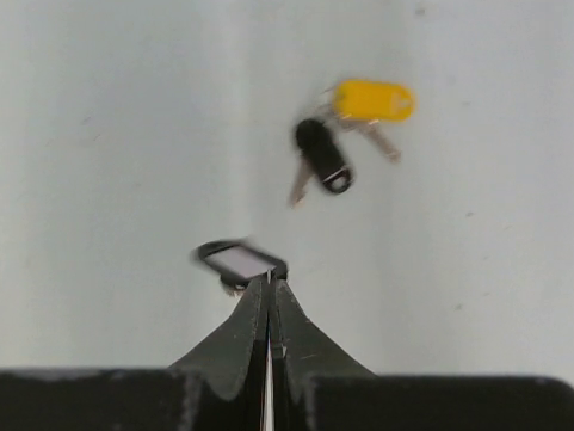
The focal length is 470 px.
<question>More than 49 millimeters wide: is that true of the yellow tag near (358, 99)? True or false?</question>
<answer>false</answer>
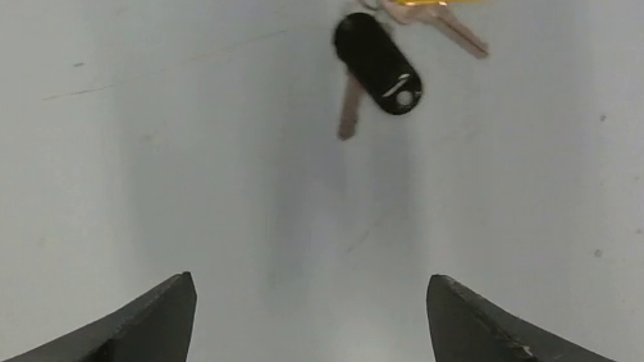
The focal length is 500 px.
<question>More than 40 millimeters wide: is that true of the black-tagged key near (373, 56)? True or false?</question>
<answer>false</answer>
